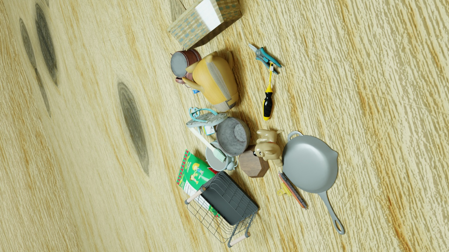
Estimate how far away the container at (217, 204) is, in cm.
119.4
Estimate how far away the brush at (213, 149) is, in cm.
125.8
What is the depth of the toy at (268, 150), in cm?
106.5
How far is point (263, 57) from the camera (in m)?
1.028
